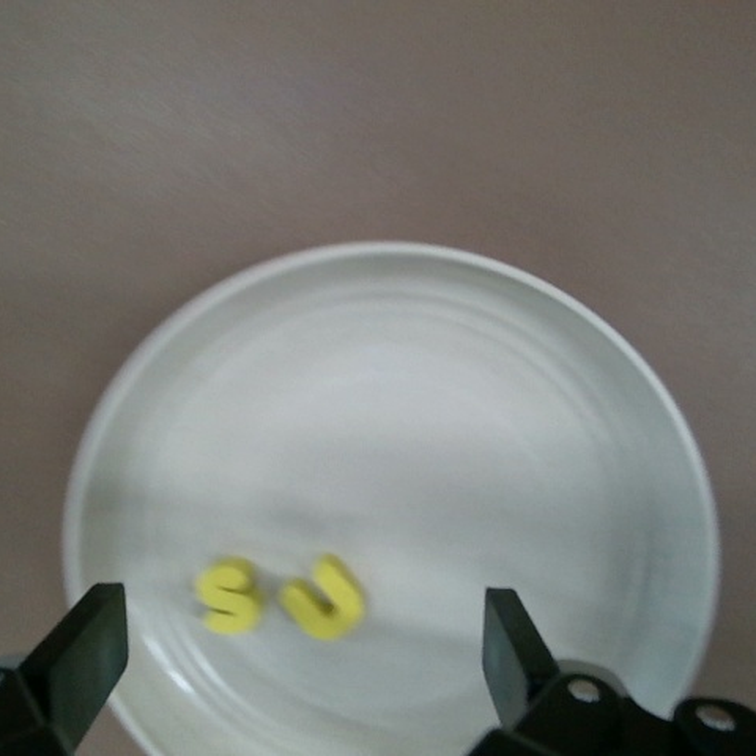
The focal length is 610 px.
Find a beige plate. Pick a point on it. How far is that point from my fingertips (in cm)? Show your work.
Where the fingertips would meet: pixel (310, 602), depth ≈ 16.4 cm
Beige plate: pixel (552, 424), depth ≈ 19.6 cm
Forward = object depth - fingertip depth = 19.6 - 16.4 = 3.2 cm
Right of the fingertips ≈ 7.6 cm
Down from the fingertips ≈ -4.6 cm
Total distance = √(forward² + right² + down²) = √(3.2² + 7.6² + (-4.6)²) = 9.4 cm
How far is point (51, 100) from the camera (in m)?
0.20
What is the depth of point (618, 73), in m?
0.19
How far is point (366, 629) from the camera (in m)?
0.21
